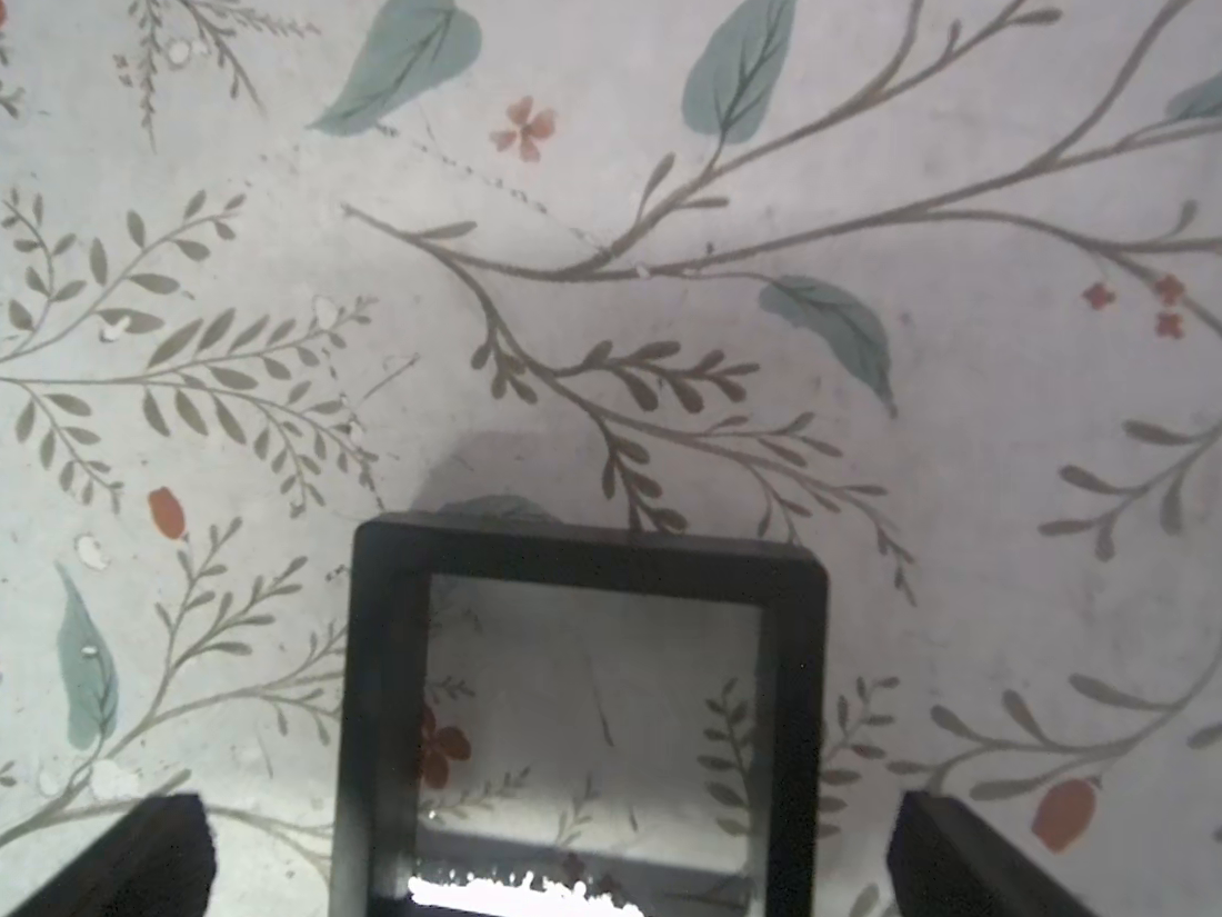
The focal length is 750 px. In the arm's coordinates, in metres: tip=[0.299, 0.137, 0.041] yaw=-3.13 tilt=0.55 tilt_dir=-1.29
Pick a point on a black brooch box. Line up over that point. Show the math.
Black brooch box: at (580, 780)
Where the gripper would land: (586, 746)
Error right in the picture ≈ -0.001 m
Error up in the picture ≈ -0.005 m
Picture right, in the arm's axes = (cos(yaw), sin(yaw)) = (cos(-3.13), sin(-3.13)) = (-1.000, -0.012)
Picture up, in the arm's axes = (-sin(yaw), cos(yaw)) = (0.012, -1.000)
Move = error right × picture right + error up × picture up = -0.001 × (-1.000, -0.012) + (-0.005) × (0.012, -1.000) = (0.001, 0.005) m
New position = tip + move = (0.299, 0.137) + (0.001, 0.005) = (0.300, 0.142) m
Length of the move = √(0.001² + 0.005²) = 0.005 m
Lined up before the move (within 0.02 m)? 0.005 < 0.02, so yes
